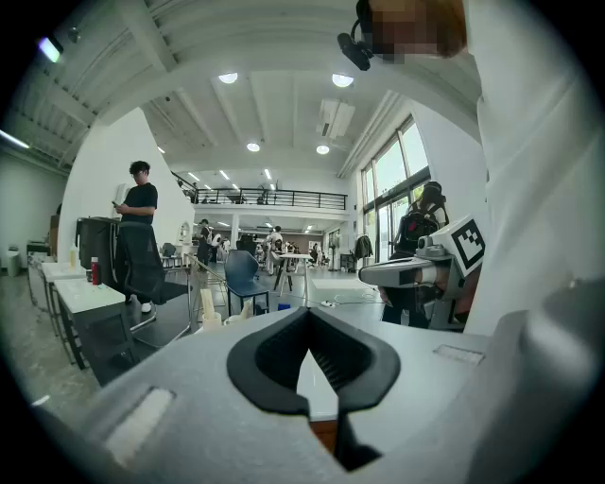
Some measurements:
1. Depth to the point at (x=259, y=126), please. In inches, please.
Approximately 182.7 inches
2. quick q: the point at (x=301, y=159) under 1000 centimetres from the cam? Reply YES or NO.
YES
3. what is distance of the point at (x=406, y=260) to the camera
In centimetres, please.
Approximately 21.6 centimetres
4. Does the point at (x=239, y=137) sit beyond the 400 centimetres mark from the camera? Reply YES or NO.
YES
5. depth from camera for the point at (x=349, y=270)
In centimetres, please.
Approximately 545.0 centimetres
